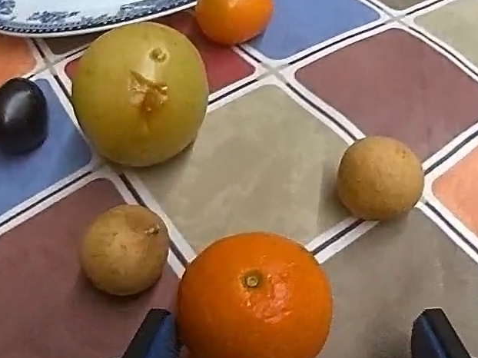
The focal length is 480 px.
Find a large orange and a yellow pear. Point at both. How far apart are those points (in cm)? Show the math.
Large orange: pixel (256, 309), depth ≈ 10.6 cm
Yellow pear: pixel (141, 94), depth ≈ 13.5 cm
Offset in the image plane ≈ 6.7 cm
Depth offset = 13.5 - 10.6 = 2.9 cm
Straight-line distance = sqrt(offset in the image plane^2 + depth offset^2) = sqrt(6.7^2 + 2.9^2) = 7.3 cm
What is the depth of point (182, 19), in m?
0.221
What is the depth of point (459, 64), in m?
0.209
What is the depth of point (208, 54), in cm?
20.6
